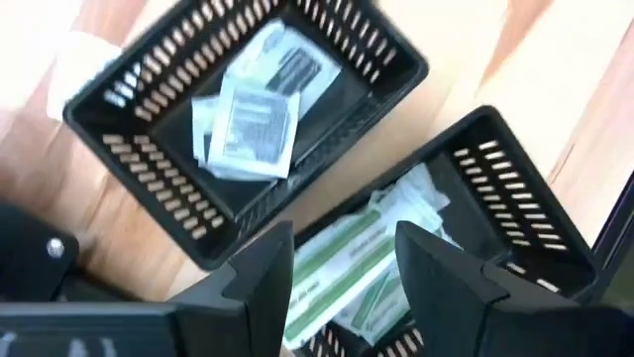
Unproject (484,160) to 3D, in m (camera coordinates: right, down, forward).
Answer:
(0.098, -0.013, 0.189)

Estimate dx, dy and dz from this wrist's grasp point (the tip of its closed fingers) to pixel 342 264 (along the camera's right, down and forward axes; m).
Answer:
(0.004, 0.031, 0.083)

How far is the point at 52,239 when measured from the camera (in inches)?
7.33

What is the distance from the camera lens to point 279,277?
0.080 meters

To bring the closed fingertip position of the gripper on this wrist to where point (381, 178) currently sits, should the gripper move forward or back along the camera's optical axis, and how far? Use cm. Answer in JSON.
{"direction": "forward", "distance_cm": 5.4}

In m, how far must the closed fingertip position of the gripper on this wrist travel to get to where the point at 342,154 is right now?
0.062

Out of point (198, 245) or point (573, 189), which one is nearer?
point (198, 245)

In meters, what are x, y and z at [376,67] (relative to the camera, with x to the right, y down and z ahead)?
(0.035, -0.068, 0.193)

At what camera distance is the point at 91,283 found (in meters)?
0.200

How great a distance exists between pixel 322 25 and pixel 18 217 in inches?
8.50

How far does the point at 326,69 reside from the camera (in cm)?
21.2

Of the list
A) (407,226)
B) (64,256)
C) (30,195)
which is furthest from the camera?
(30,195)

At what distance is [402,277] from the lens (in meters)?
0.098

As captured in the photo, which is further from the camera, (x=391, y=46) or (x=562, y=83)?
(x=562, y=83)

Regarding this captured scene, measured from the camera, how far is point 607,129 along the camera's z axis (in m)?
0.221

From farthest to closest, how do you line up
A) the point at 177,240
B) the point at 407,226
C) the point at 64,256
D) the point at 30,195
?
the point at 30,195 → the point at 64,256 → the point at 177,240 → the point at 407,226

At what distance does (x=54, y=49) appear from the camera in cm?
20.9

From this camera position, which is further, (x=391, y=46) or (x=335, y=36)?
(x=335, y=36)

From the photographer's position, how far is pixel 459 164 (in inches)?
8.33

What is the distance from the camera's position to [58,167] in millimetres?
210

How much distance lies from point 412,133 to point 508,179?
0.065 meters

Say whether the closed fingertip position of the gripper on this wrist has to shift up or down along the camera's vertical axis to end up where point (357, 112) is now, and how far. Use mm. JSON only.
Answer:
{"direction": "up", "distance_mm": 64}

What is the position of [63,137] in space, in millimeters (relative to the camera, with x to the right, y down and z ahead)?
(-169, -29, 210)

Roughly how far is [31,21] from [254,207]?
0.190 m

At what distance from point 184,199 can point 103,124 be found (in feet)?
0.193

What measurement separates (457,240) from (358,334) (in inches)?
3.62

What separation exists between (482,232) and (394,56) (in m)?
0.132
